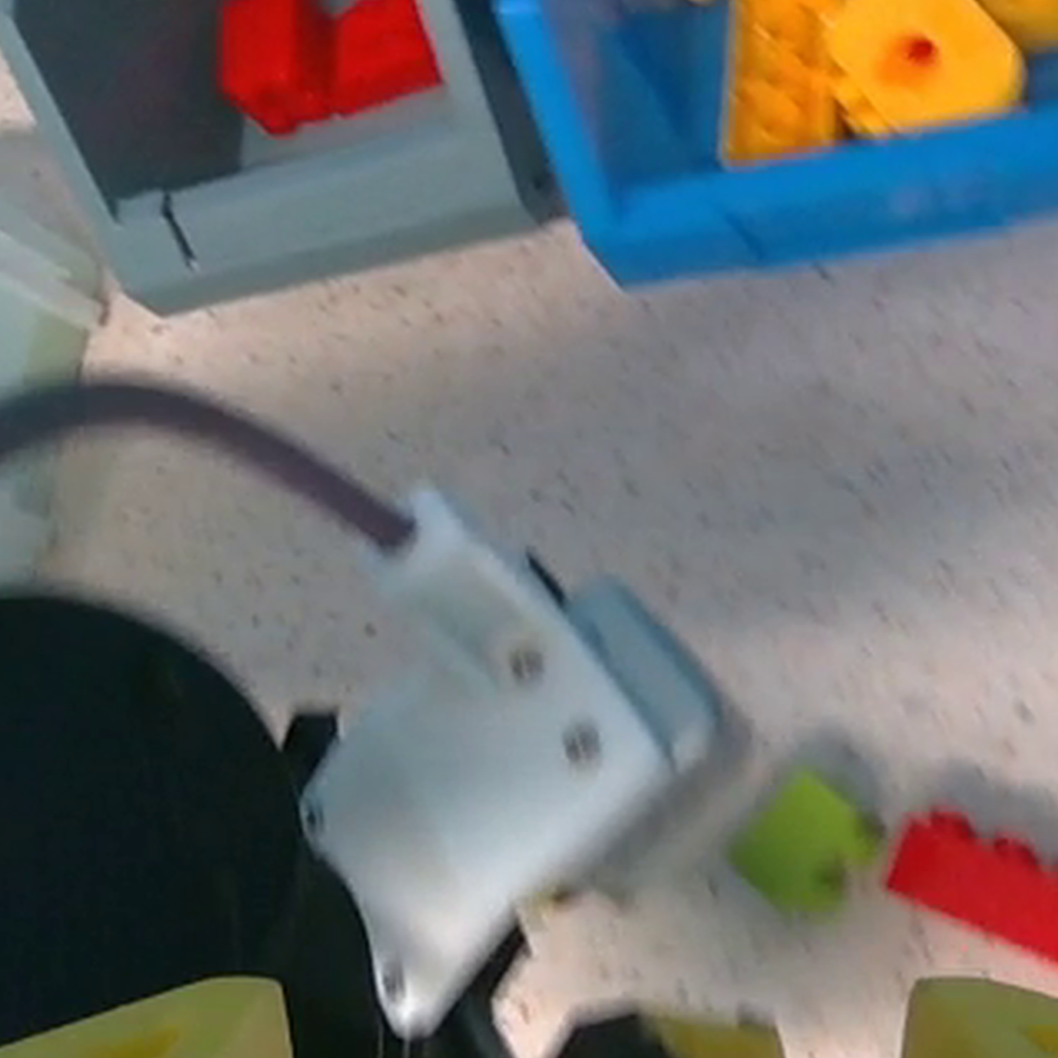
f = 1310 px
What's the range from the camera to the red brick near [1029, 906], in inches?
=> 12 in
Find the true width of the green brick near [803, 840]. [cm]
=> 3 cm
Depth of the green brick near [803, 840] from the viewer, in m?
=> 0.32 m
